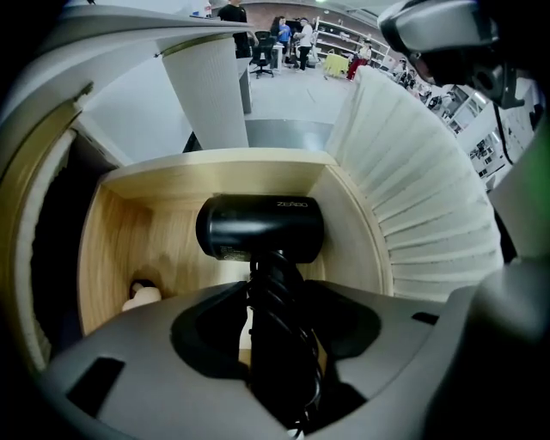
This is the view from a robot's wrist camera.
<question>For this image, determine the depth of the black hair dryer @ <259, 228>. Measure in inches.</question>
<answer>4.2 in.</answer>
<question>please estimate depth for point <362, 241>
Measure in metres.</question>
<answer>0.091 m.</answer>
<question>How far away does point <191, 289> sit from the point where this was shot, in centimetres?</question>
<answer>14.7 cm.</answer>
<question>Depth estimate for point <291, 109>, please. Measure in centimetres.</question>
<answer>110.3 cm.</answer>
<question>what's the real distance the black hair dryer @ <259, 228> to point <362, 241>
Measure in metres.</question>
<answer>0.084 m.</answer>
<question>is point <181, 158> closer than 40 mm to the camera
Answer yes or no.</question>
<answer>No.</answer>
